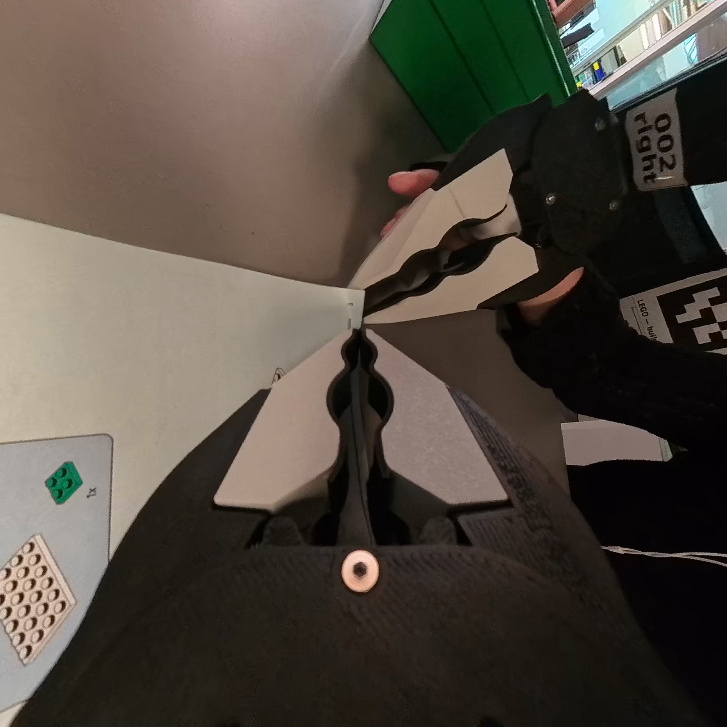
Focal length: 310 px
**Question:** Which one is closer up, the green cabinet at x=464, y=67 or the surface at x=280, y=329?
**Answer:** The surface at x=280, y=329.

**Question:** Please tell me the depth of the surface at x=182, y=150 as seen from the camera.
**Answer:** 124 mm.

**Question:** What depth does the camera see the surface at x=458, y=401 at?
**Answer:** 92 mm.

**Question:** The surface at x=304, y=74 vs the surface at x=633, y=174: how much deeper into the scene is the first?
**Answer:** 29 mm.

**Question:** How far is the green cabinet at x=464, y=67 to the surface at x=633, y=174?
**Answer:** 185 mm.

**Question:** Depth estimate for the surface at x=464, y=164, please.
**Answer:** 144 mm.

